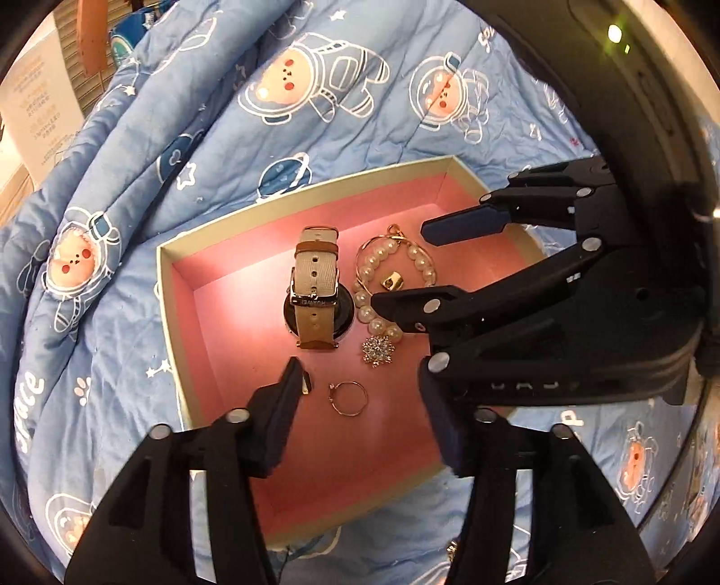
Q: what is distance of the box @ <216, 234> to the camera
Roughly is fine. Write numbers in words.
A: one hundred thirty-one millimetres
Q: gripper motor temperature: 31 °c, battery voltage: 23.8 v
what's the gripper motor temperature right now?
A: 31 °c
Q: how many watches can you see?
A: there is one watch.
Q: Estimate the camera's range to the watch @ <314, 293>. Roughly is fine. Write numbers in words.
A: one hundred five millimetres
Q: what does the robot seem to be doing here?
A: handling jewelry in a box
Q: Between the watch @ <314, 293> and the box @ <216, 234>, how far is it? Roughly is fine. Write numbers in words.
A: seventy-one millimetres
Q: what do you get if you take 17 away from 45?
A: 45 minus 17 is 28.
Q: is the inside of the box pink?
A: yes, it's pink
Q: What distance is pixel <183, 377> from the camera at? Roughly is fine. Write numbers in words.
A: ninety-one millimetres
